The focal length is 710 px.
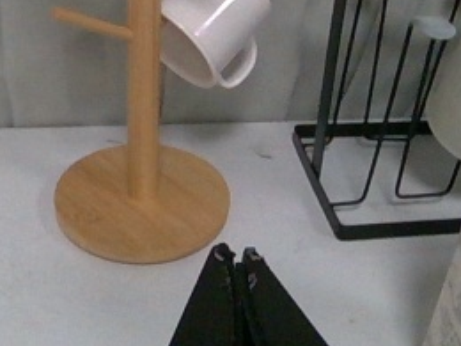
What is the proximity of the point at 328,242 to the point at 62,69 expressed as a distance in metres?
0.24

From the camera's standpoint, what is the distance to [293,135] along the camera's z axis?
0.59m

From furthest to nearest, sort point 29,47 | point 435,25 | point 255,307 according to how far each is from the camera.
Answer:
point 29,47, point 435,25, point 255,307

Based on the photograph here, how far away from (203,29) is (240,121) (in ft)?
0.63

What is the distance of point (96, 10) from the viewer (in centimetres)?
50.4

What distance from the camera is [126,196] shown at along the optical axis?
0.50m

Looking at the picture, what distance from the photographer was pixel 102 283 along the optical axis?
1.484ft

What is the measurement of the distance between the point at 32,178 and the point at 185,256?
0.14 metres

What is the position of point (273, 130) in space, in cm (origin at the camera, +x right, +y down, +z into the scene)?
(3.6, -3.7, 61.3)

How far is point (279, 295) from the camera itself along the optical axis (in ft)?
0.30

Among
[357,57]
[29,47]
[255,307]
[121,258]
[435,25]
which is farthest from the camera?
[357,57]

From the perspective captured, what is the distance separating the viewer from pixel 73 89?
556mm

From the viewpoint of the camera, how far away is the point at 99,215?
483mm

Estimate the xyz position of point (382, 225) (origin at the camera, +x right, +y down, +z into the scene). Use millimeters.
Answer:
(103, 36, 508)

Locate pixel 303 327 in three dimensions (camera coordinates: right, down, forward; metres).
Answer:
(0.008, 0.018, 0.084)

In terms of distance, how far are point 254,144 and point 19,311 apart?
24.6 cm

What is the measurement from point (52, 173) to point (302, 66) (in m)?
0.22

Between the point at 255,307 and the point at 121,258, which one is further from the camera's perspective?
the point at 121,258

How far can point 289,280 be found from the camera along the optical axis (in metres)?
0.47

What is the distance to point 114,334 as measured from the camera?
420 millimetres

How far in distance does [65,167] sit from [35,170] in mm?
22

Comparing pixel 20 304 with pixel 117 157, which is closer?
pixel 20 304

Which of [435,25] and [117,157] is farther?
[117,157]
